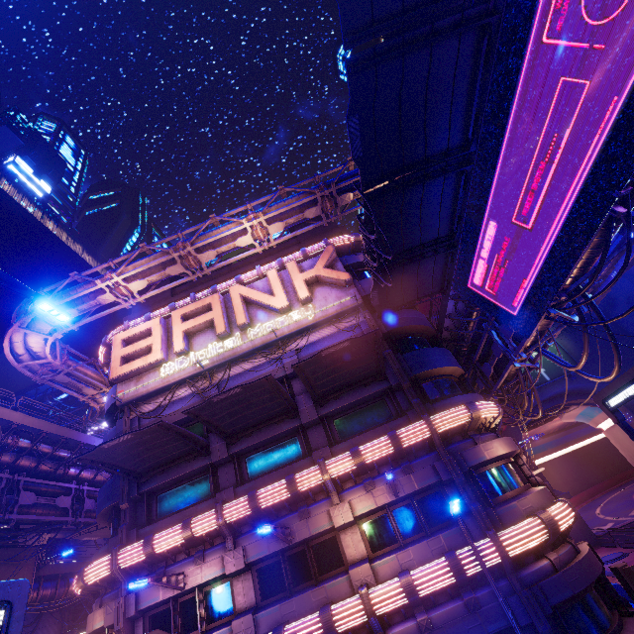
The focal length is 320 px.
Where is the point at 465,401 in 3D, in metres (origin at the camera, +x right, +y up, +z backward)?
(7.34, -4.20, -15.70)

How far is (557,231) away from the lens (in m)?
10.6

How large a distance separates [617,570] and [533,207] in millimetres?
15262

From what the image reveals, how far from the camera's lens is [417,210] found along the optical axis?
1335cm

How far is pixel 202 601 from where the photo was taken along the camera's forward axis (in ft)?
44.3

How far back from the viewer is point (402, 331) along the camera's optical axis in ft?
61.2

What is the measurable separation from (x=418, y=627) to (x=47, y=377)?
1136 inches

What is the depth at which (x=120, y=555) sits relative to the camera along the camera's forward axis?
14031 millimetres

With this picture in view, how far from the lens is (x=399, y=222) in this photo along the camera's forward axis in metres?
13.5

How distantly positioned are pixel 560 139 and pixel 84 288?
2491 centimetres

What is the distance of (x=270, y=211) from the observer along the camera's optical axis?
814 inches

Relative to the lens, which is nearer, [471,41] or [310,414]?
[471,41]

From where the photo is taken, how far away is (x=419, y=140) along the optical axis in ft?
36.0

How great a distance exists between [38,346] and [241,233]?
16.8m

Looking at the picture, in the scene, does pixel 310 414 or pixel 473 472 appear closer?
pixel 473 472

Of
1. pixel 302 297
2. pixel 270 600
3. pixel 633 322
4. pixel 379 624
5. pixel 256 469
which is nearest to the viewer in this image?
pixel 379 624

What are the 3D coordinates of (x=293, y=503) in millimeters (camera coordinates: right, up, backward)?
(-1064, -8532, -14484)

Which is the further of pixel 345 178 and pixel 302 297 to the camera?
pixel 345 178

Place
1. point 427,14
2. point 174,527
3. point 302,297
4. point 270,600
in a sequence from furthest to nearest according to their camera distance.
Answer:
point 302,297, point 174,527, point 270,600, point 427,14

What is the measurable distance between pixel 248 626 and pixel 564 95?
2030 centimetres

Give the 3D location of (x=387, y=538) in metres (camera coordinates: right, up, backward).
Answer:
(3.02, -9.43, -13.51)

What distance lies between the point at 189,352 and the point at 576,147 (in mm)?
19360

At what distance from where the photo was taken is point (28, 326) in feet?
70.9
